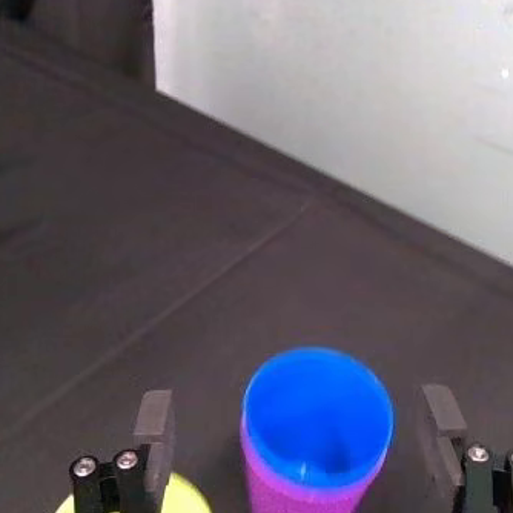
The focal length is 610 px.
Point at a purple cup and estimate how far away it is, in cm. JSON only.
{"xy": [315, 409], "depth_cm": 30.0}
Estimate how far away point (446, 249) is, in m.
0.494
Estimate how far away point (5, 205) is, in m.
0.508
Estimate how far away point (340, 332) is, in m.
0.417
